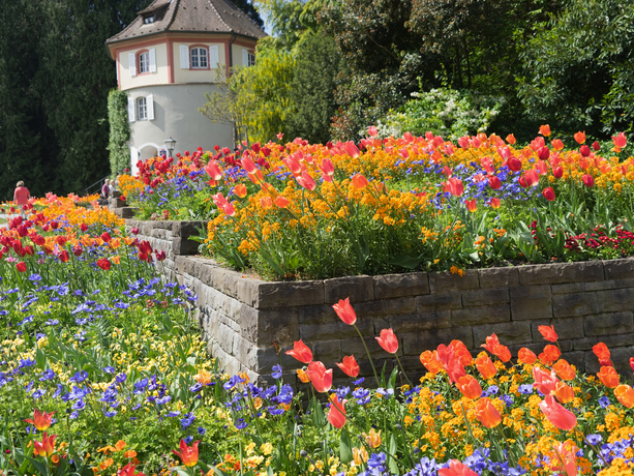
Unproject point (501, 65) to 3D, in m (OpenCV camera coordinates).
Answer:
(5.21, -4.88, 15.55)

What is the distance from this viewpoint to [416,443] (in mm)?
2348

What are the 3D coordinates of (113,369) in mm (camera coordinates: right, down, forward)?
(-1100, 712, 2990)

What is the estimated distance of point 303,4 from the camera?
25.2m

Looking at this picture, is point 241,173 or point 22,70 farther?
point 22,70

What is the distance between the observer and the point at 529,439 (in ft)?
7.77

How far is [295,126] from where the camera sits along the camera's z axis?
19.2 m

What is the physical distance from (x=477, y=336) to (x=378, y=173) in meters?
2.81

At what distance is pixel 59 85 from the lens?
31.6 meters

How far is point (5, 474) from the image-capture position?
2220mm

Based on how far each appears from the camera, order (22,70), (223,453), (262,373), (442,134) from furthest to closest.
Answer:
1. (22,70)
2. (442,134)
3. (262,373)
4. (223,453)

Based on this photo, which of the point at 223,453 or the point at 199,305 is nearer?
the point at 223,453

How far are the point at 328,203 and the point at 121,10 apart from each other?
3370 centimetres

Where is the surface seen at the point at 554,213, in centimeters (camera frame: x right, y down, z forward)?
(177, -18, 409)

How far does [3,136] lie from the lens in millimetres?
30432

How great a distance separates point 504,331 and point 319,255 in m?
1.30

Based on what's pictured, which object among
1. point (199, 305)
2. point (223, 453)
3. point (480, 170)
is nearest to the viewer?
point (223, 453)

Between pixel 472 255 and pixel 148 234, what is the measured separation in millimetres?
4472

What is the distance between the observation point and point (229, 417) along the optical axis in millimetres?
2689

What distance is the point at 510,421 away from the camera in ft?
6.77

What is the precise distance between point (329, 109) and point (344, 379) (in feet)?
49.2

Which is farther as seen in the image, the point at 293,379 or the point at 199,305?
the point at 199,305

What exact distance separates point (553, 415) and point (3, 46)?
35.8 meters
